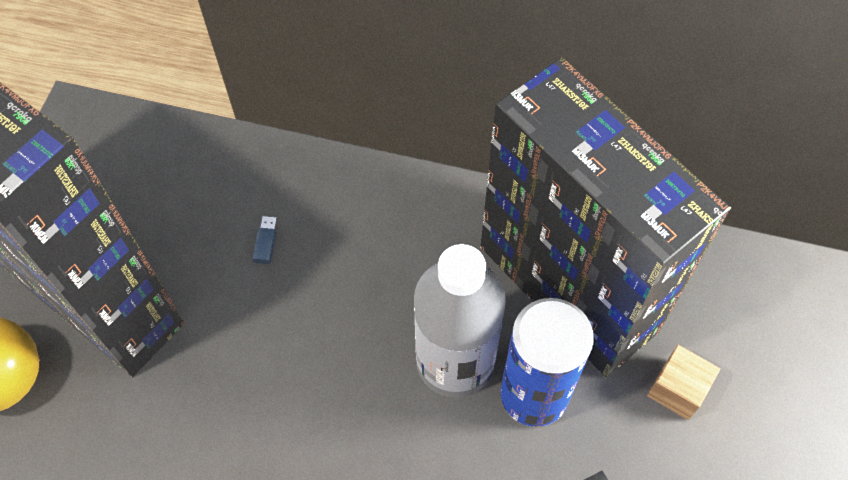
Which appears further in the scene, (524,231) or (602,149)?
(524,231)

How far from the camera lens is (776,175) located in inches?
47.94

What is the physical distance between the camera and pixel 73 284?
0.620 metres

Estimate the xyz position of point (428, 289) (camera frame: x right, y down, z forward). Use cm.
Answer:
(0.3, 3.3, 64.2)

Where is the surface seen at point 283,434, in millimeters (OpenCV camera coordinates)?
(-108, 150, 742)

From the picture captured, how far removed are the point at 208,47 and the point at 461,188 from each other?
1.389 m

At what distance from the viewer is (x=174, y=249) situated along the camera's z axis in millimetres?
814

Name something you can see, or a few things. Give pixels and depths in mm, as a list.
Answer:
- box (593, 210): 605 mm
- bottle (458, 322): 636 mm

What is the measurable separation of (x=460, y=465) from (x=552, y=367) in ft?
0.484

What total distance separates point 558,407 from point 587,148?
204mm

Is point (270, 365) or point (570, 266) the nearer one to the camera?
point (570, 266)

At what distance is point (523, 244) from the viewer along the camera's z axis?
0.732 metres

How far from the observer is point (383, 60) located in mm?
1214

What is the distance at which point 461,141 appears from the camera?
1333 millimetres

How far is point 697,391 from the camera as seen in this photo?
0.718 m

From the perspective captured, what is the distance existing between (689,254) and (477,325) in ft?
0.472

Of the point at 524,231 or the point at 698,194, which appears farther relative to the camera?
the point at 524,231

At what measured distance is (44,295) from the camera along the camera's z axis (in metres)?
0.725
